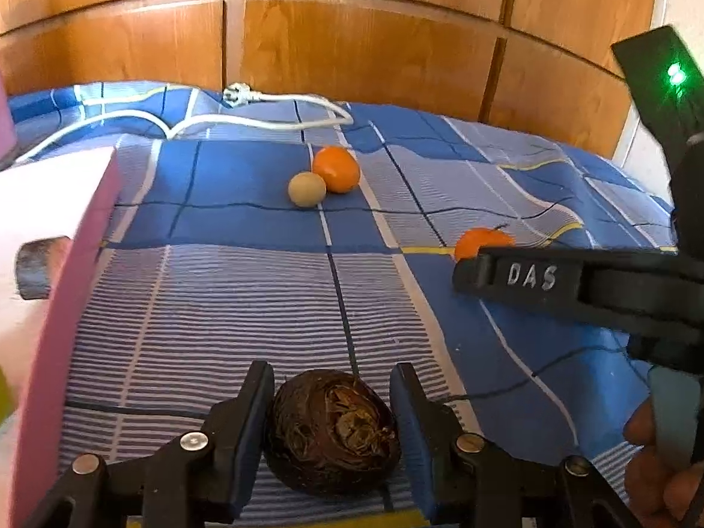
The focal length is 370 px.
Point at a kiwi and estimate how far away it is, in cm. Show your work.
Location: (307, 188)
Opposite edges: (287, 189), (326, 189)
Apparent size = 326 - 287 = 39 px
True size ≈ 2.7 cm
Depth = focal length · true size / apparent size = 370 · 2.7 / 39 = 25.6 cm
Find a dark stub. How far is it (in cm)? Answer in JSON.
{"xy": [36, 268], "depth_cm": 12.7}
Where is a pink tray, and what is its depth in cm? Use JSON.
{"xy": [57, 337], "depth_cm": 11.3}
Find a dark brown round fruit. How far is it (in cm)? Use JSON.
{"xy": [332, 437], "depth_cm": 9.2}
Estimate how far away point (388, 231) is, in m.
0.239
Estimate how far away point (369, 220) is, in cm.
24.7
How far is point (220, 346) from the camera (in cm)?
14.9
